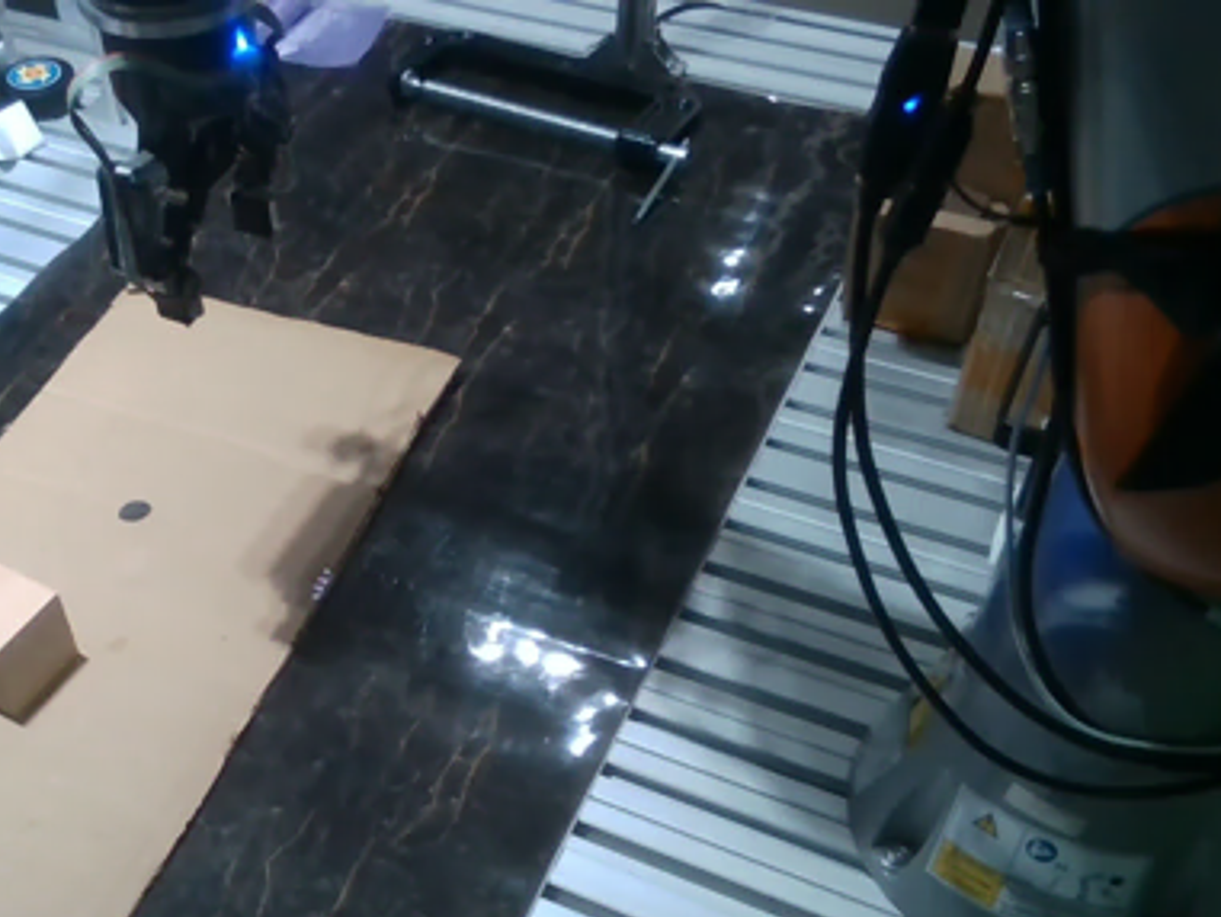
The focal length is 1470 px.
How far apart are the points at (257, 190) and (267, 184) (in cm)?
0.9
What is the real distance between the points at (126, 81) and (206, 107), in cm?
4.0
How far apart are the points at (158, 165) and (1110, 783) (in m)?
0.535
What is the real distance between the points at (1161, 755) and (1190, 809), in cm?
3.3
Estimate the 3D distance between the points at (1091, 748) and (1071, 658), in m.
0.040
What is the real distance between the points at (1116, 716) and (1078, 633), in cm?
4.0
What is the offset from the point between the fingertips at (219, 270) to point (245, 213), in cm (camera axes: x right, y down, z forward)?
1.2, -3.8, 2.0
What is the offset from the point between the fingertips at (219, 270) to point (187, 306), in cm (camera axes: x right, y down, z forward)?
-1.2, 2.7, -3.9
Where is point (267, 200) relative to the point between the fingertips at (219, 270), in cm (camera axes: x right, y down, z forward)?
2.7, -4.1, 0.4
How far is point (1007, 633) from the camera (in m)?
0.683
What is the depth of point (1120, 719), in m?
0.646
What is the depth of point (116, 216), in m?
0.736
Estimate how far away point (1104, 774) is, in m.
0.654
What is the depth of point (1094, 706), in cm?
65.1
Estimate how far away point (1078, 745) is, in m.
0.656
